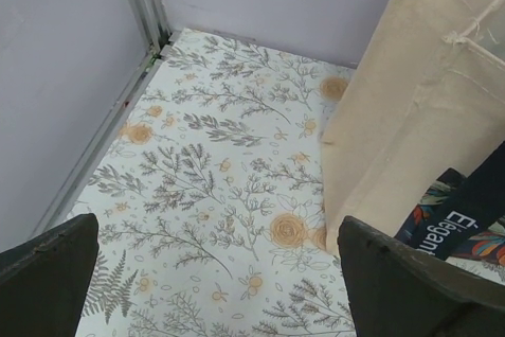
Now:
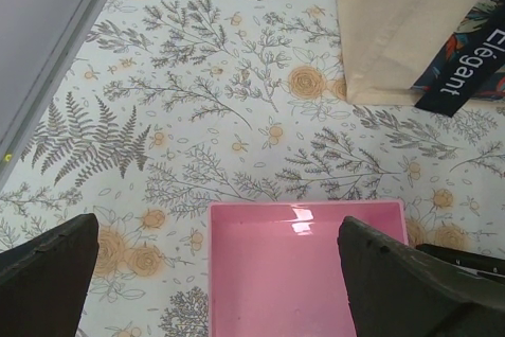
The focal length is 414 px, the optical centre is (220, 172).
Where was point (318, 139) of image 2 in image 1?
[296, 291]
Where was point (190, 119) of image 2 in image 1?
[174, 265]
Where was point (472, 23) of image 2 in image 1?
[434, 198]
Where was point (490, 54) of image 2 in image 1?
[454, 228]
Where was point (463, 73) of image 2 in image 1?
[434, 239]
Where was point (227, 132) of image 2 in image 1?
[208, 281]
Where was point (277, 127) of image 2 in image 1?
[257, 277]
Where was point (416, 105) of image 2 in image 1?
hidden
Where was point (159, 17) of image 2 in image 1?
[154, 162]
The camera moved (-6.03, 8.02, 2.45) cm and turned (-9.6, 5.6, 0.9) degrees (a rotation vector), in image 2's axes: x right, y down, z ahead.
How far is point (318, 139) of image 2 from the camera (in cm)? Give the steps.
Same point in image 1: (296, 291)
Lens distortion: small
With the camera's turn undone = (296, 291) rotated by (9.6, -5.6, -0.9) degrees = (254, 217)
Parallax in y = 217 - 139 = 78 px
Pixels from centre = 217 - 172 = 45 px
Depth = (focal length * move down - pixels from centre * move ahead) / parallax = (414 * 8.02 - 45 * 2.45) / 78 = (3320.28 - 110.25) / 78 = 3210.03 / 78 = 41.2 cm
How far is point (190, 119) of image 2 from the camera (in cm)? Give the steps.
Same point in image 1: (174, 265)
Lens distortion: small
With the camera's turn undone = (174, 265) rotated by (9.6, -5.6, -0.9) degrees = (135, 196)
Parallax in y = 196 - 119 = 77 px
Pixels from centre = 196 - 172 = 24 px
Depth = (focal length * move down - pixels from centre * move ahead) / parallax = (414 * 8.02 - 24 * 2.45) / 77 = (3320.28 - 58.8) / 77 = 3261.48 / 77 = 42.4 cm
